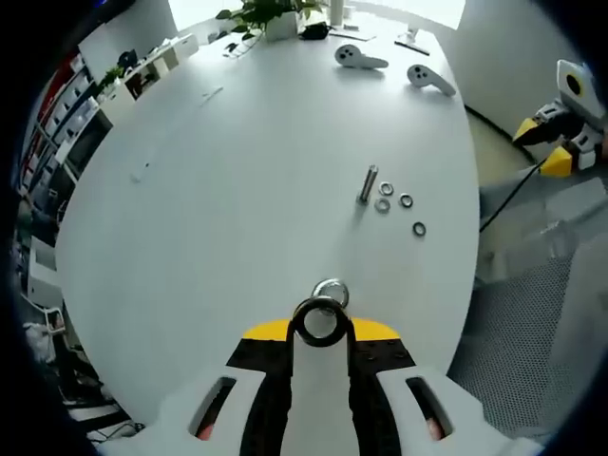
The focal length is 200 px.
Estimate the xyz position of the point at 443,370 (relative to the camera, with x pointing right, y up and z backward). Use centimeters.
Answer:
(14.8, -16.2, -16.2)

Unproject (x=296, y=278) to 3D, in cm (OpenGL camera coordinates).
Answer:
(-2.2, -4.8, -20.6)

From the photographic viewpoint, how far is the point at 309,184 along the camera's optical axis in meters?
0.24

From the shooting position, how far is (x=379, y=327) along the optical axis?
8.6 centimetres

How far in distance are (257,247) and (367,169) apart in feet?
0.55

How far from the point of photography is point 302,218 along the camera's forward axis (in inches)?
8.99

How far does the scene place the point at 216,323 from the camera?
189 millimetres

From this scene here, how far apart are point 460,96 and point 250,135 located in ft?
1.77

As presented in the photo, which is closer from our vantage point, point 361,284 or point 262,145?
point 361,284

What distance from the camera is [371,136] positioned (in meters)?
0.27

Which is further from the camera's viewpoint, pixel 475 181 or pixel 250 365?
pixel 475 181

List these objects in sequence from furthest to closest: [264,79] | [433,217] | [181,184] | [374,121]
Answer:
[264,79]
[374,121]
[181,184]
[433,217]

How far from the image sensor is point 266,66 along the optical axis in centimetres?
38.2

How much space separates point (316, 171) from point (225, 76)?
44.6 centimetres

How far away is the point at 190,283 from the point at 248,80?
1.477ft

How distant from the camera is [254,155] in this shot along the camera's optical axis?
26.4 centimetres

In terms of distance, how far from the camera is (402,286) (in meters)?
0.20
